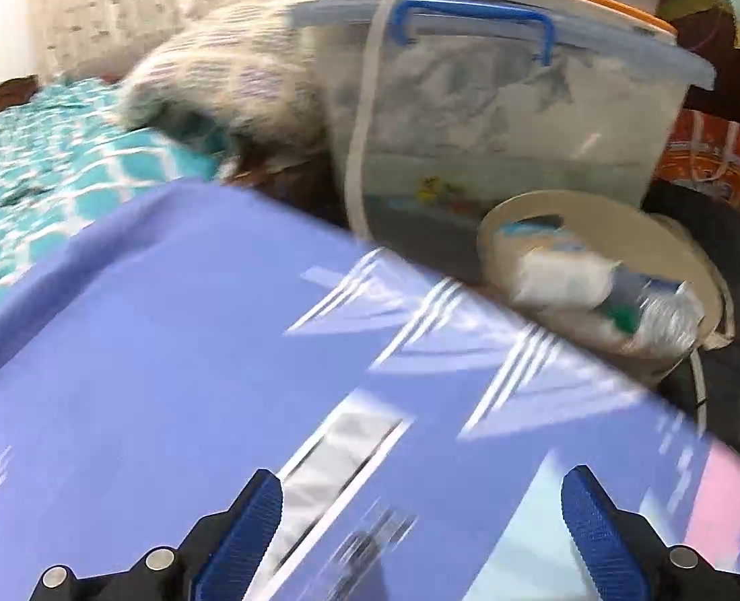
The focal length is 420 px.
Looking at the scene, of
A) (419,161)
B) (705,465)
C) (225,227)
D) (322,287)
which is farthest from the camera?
(419,161)

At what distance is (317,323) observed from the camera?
9.52 inches

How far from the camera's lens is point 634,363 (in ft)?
0.71

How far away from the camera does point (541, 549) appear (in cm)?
13.0

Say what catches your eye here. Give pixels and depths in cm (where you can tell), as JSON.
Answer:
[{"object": "beige waste bin", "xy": [715, 301], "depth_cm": 24.8}, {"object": "white wrapped packet", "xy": [559, 276], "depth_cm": 22.4}, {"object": "lidded storage tub", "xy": [501, 112], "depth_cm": 37.6}, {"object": "purple patterned cloth", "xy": [152, 388], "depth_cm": 21.9}, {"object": "clear plastic bottle", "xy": [657, 317]}]

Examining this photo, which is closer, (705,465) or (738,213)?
(705,465)

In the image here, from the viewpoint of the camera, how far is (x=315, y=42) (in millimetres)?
418

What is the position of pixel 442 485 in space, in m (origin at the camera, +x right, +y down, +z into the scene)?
(0.029, 0.077, 0.158)

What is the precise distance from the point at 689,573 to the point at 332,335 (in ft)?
0.67

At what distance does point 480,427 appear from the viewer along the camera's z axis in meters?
0.18

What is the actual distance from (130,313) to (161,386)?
0.305 ft

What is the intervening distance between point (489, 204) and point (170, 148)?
464 millimetres

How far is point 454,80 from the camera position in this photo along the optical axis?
1.222ft

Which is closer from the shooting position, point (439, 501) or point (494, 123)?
point (439, 501)

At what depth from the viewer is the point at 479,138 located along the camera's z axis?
0.41 metres

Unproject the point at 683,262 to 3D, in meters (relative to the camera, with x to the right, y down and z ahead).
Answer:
(0.281, -0.047, 0.296)

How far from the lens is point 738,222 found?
637mm

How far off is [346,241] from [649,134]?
1.056 feet
